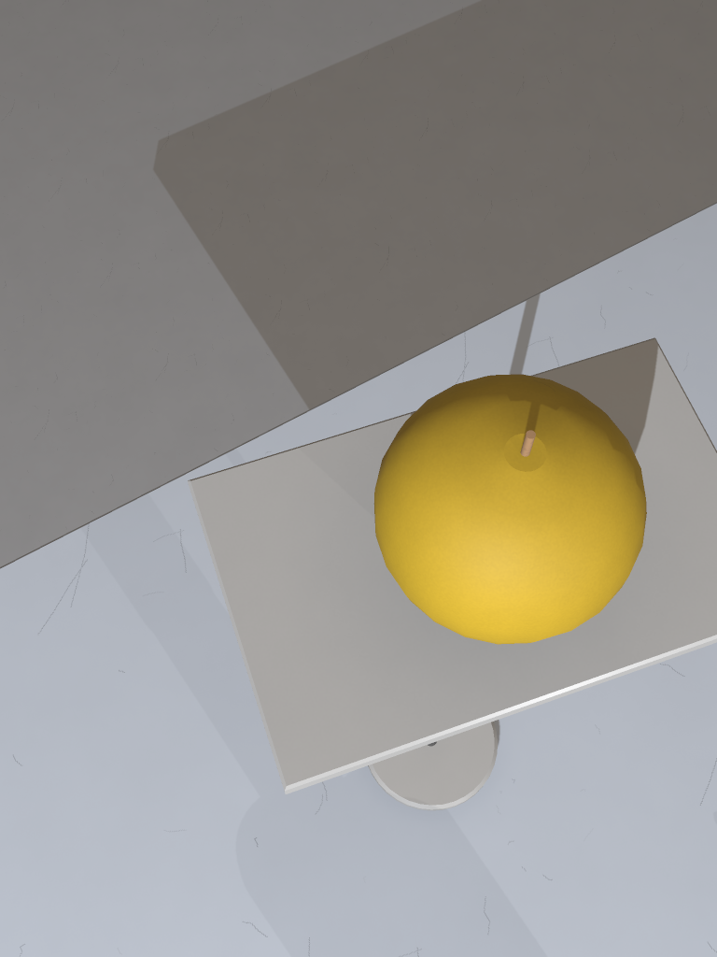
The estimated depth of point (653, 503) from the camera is 37.1 cm.
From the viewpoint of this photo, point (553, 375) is 39.2 cm away.
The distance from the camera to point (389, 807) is 61.8 cm.
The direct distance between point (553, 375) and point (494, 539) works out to 11.6 cm.
